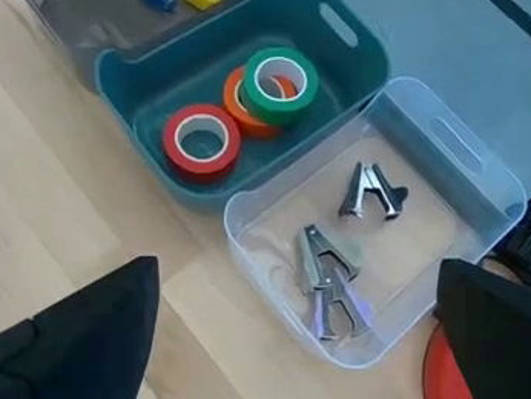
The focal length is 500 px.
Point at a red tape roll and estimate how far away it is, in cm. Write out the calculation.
Pixel: (200, 117)
Edge pixels: (201, 105), (201, 183)
Span in the image = 183 - 105 = 78 px
True span ≈ 6.6 cm
Distance from the camera = focal length × true span / span in the image = 500 × 6.6 / 78 = 42.3 cm
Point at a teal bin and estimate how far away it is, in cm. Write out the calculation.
Pixel: (295, 17)
Edge pixels: (137, 148), (346, 7)
Span in the image = √((346 - 137)² + (148 - 7)²) = 252 px
True span ≈ 20.8 cm
Distance from the camera = focal length × true span / span in the image = 500 × 20.8 / 252 = 41.3 cm
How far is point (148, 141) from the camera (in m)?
0.42
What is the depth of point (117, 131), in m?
0.42
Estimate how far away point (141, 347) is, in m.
0.10
